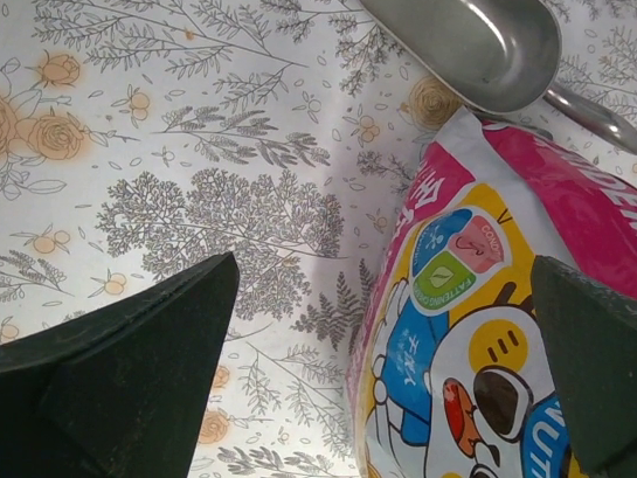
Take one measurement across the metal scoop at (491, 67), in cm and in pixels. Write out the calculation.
Real size ≈ 8.3 cm
Edge pixels: (462, 101), (546, 7)
Apparent size = √((546 − 462)² + (101 − 7)²) = 126 px
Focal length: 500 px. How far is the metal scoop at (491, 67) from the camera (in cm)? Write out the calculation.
Distance = focal length × real size ÷ apparent size = 500 × 8.3 ÷ 126 = 32.9 cm
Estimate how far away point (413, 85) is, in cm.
34.8
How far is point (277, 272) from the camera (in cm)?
34.9
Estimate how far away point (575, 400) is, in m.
0.114
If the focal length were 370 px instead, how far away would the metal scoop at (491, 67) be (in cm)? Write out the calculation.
Distance = focal length × real size ÷ apparent size = 370 × 8.3 ÷ 126 = 24.4 cm
